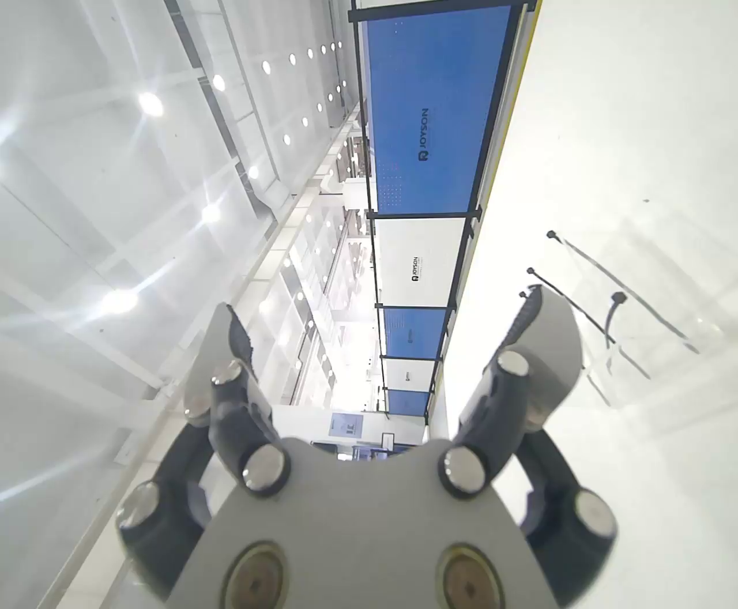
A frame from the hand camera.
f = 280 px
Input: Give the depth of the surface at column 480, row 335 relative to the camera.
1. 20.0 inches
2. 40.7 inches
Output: 1
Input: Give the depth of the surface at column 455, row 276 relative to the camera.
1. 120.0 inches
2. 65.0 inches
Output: 1
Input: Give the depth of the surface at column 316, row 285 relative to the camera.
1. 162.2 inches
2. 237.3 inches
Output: 2
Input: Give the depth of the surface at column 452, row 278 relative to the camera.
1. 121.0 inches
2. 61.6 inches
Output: 1
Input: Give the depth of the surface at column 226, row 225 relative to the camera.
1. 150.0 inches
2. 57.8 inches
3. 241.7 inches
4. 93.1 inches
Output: 1
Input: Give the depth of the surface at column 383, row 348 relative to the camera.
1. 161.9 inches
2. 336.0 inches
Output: 1
